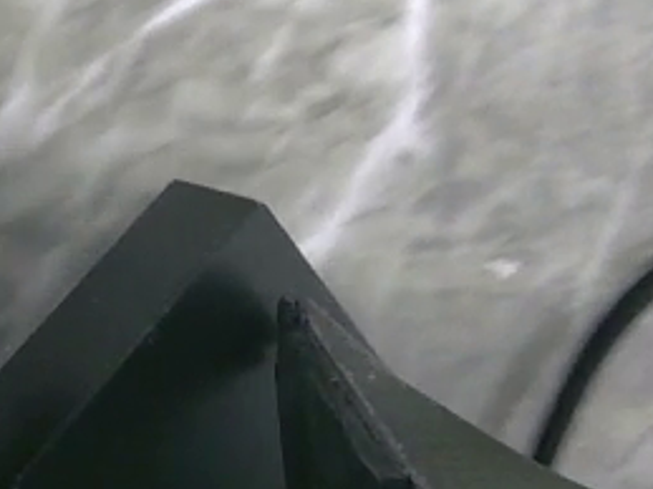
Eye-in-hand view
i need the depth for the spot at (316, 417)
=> 0.120 m
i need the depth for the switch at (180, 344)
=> 0.147 m
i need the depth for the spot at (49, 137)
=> 0.174 m
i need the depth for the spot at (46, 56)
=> 0.173 m
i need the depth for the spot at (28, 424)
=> 0.140 m
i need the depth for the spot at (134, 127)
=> 0.183 m
